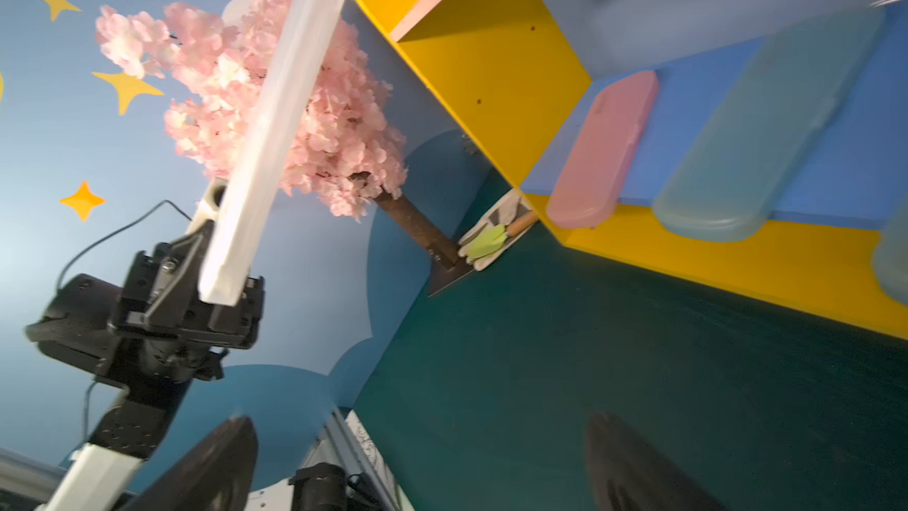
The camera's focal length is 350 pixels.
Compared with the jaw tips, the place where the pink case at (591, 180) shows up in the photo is higher.
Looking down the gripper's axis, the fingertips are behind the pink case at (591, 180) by 0.317 meters.
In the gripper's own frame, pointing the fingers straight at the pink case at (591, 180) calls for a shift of 0.200 meters to the right and 0.031 meters down.
